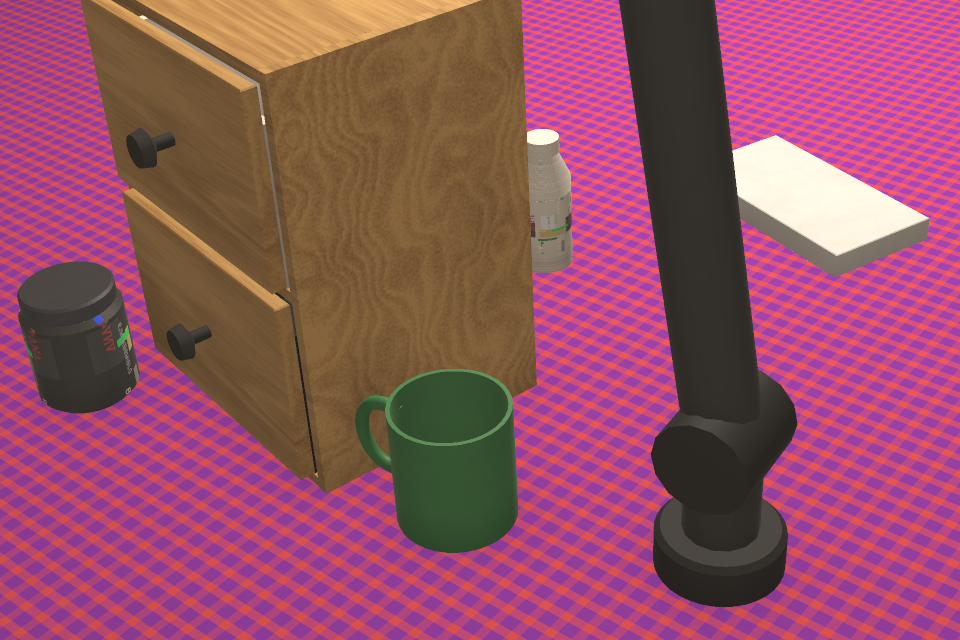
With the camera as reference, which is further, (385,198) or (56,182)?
(56,182)

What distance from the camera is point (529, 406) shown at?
1.124 metres

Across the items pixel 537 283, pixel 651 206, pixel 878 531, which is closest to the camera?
pixel 651 206

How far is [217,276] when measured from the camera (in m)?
1.026

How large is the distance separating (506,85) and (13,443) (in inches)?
18.51

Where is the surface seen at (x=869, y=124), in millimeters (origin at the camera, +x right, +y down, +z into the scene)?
(396, -199, 1488)

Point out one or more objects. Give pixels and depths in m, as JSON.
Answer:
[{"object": "bottle", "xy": [549, 203], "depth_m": 1.245}, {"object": "jar", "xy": [77, 337], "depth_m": 1.103}]

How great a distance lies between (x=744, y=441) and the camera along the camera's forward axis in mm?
871

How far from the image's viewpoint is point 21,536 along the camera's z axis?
1.030 metres

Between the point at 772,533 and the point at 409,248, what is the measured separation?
1.007 feet

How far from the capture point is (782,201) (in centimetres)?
132.1

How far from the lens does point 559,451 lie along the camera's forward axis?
107.6cm

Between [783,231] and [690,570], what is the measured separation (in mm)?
460

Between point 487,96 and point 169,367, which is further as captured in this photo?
point 169,367

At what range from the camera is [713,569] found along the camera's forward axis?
0.917 m

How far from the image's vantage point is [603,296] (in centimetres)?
124.7

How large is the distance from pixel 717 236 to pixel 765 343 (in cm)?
37.7

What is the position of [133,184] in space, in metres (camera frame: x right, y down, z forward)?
(-0.259, -0.101, 1.092)
